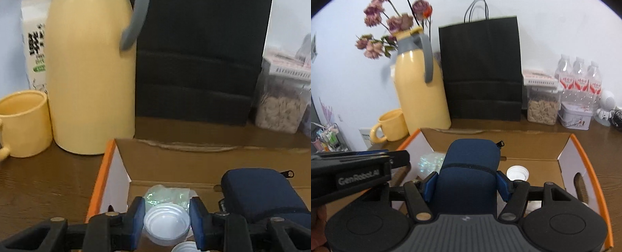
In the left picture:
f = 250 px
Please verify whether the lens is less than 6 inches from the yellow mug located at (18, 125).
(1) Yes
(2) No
2

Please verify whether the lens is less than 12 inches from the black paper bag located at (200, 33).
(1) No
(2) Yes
1

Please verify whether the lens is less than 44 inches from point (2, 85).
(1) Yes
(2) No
1

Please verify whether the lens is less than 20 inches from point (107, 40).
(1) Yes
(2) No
1

